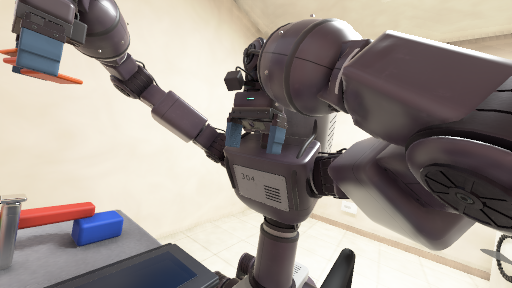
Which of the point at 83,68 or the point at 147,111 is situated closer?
the point at 83,68

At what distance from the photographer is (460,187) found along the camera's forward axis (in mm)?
125

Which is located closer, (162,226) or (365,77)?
(365,77)

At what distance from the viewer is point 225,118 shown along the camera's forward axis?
2.59m

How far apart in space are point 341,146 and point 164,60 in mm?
2912

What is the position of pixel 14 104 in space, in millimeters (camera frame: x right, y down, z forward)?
(-1472, -241, 1133)

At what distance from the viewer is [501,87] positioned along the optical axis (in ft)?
0.38

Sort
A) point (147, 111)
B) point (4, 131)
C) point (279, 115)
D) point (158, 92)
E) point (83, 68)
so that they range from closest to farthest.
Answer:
point (279, 115) → point (158, 92) → point (4, 131) → point (83, 68) → point (147, 111)

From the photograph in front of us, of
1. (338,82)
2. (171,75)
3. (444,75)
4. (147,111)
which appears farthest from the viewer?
(171,75)

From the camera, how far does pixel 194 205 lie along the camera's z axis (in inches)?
91.89

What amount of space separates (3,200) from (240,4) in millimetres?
2952

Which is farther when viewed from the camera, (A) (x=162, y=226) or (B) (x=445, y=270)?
(B) (x=445, y=270)

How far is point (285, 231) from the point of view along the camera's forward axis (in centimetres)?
70.5

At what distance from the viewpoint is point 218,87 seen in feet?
7.94

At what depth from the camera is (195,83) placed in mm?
2136

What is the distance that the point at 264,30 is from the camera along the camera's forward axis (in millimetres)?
2973

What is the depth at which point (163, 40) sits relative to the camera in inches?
70.62

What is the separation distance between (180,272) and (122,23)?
537mm

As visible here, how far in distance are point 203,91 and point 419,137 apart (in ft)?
7.60

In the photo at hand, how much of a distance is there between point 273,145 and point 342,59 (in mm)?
180

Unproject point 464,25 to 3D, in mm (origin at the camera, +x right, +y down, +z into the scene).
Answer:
(2548, -1448, 2271)

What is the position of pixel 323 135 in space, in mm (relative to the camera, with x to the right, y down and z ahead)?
(224, -28, 617)

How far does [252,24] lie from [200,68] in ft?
4.19
